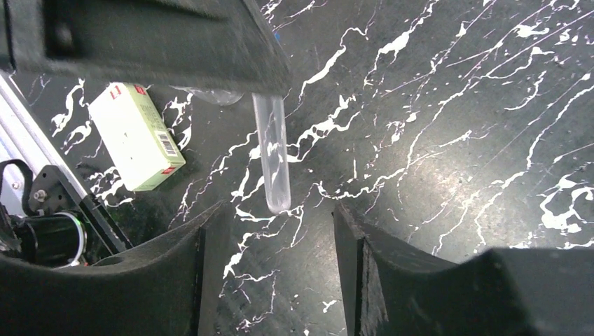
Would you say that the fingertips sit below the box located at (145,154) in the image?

yes

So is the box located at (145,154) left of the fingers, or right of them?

left

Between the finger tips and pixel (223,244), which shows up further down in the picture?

pixel (223,244)

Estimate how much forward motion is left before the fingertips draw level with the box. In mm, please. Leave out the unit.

128

